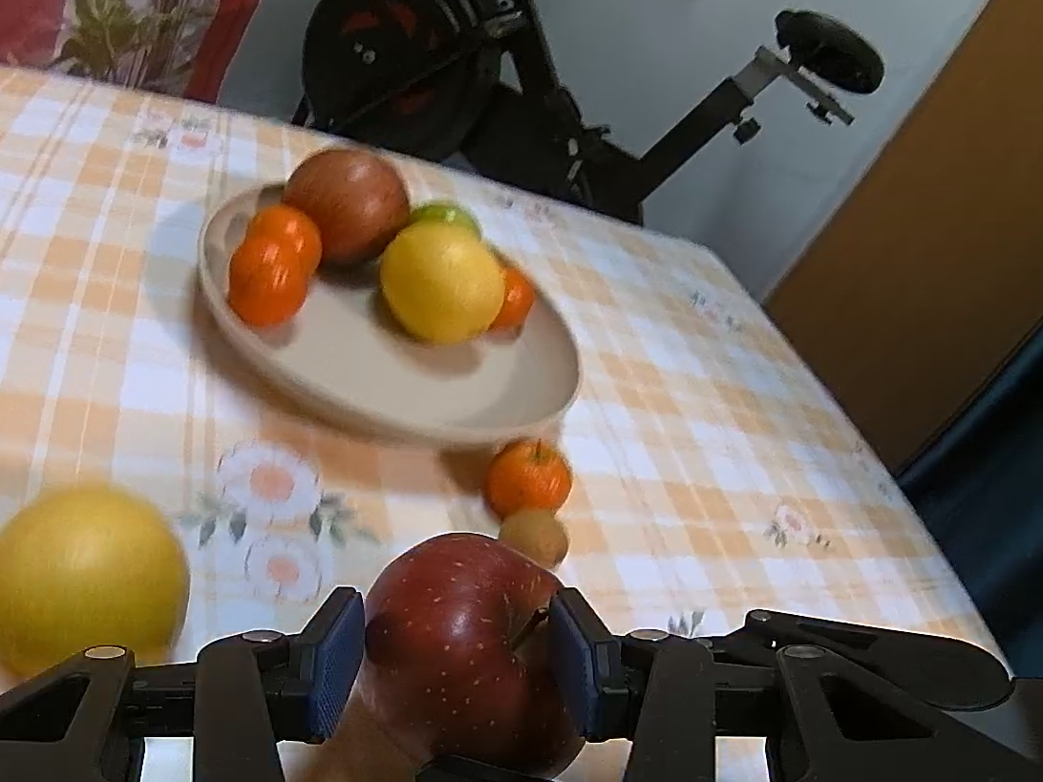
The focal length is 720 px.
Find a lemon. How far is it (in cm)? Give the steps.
Position in the image: (441, 282)
Edges: (397, 235), (485, 333)
Span in pixels = √((485 - 397)² + (333 - 235)²) = 132 px
Physical span ≈ 6.2 cm
Depth = focal length × physical span / span in pixels = 720 × 6.2 / 132 = 33.8 cm
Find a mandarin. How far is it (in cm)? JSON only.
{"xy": [528, 476], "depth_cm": 28.6}
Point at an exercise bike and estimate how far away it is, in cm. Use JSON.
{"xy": [468, 37], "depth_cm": 119.7}
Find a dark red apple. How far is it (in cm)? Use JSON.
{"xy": [457, 640], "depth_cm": 14.6}
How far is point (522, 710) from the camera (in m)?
0.145
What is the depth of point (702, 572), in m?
0.330
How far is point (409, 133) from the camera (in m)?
1.378
